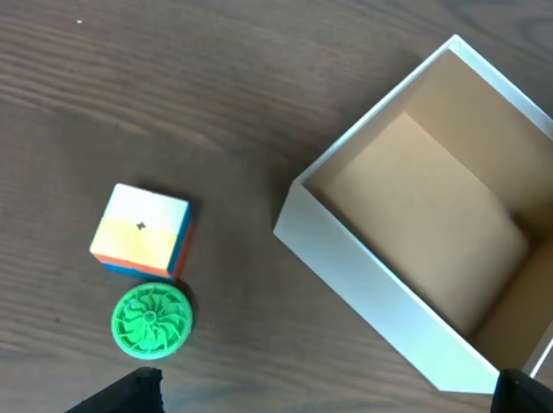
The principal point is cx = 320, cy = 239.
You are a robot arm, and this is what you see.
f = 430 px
Hey, could you tell me where the green disc sits relative to the gripper camera? Give me x, y, z in mm, with the axes defined as x right, y down, z forward. Answer: (-114, 52, 289)
